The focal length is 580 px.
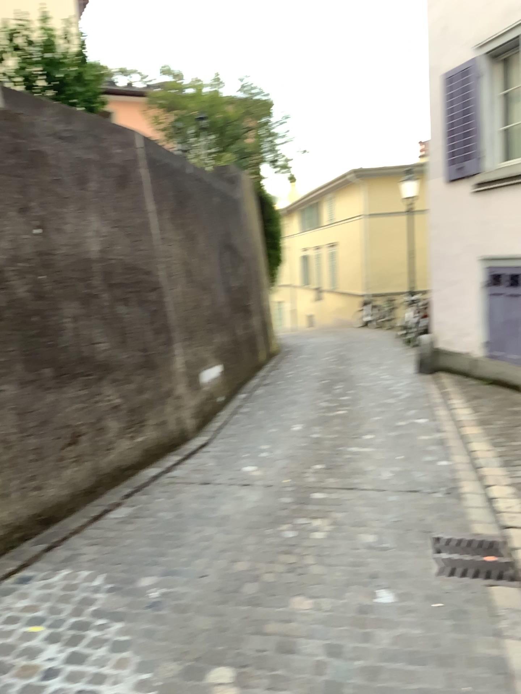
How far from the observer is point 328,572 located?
2.88m

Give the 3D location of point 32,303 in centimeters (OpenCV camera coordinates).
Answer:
(-141, -25, 358)

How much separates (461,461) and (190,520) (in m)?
2.19

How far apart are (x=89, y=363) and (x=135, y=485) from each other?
94 cm

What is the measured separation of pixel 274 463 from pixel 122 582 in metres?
1.94

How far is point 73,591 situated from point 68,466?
3.58ft

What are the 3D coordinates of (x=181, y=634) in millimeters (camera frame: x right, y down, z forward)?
(-330, 1198, 2408)

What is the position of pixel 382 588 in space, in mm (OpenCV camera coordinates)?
(564, 1135, 2713)

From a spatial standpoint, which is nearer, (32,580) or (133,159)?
(32,580)

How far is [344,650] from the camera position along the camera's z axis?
2270mm

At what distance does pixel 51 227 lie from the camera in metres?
3.82

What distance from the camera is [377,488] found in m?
3.99

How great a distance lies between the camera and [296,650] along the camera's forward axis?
89.6 inches

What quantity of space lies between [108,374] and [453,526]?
100 inches

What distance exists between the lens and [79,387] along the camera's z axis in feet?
12.8

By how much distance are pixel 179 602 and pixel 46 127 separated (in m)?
3.09

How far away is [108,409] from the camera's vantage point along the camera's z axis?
423 centimetres

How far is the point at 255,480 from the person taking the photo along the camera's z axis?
4.25 m

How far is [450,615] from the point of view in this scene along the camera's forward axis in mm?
2484
